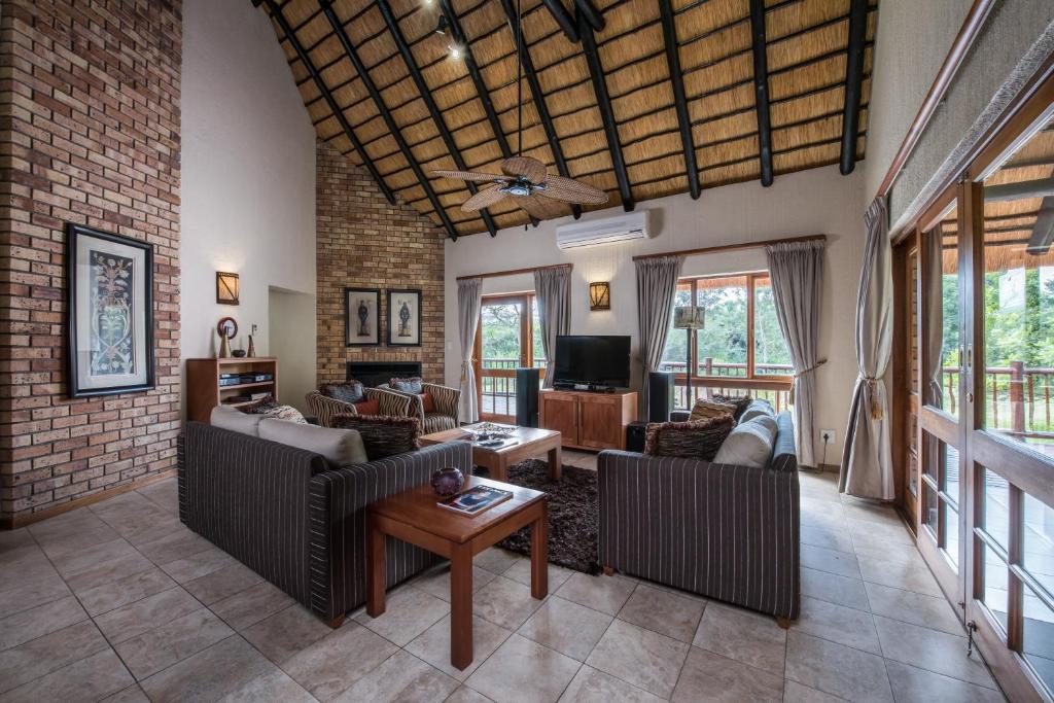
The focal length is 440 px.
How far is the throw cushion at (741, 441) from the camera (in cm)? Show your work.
Opposite edges: (717, 450), (773, 449)
Actual size ≈ 25.7 cm
Size in the image = √((773 − 717)² + (450 − 449)²) = 56 px
Depth = focal length × actual size / size in the image = 440 × 25.7 / 56 = 201.9 cm
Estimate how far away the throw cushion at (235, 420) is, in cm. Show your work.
Opposite edges: (211, 413), (258, 425)
Actual size ≈ 28.7 cm
Size in the image = √((258 − 211)² + (425 − 413)²) = 49 px
Depth = focal length × actual size / size in the image = 440 × 28.7 / 49 = 257.7 cm
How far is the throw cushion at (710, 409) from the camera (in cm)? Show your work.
Opposite edges: (691, 410), (736, 408)
Actual size ≈ 31.7 cm
Size in the image = √((736 − 691)² + (410 − 408)²) = 45 px
Depth = focal length × actual size / size in the image = 440 × 31.7 / 45 = 310.0 cm
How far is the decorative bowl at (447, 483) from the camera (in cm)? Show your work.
Opposite edges: (430, 483), (465, 483)
Actual size ≈ 15.9 cm
Size in the image = 465 − 430 = 35 px
Depth = focal length × actual size / size in the image = 440 × 15.9 / 35 = 199.9 cm
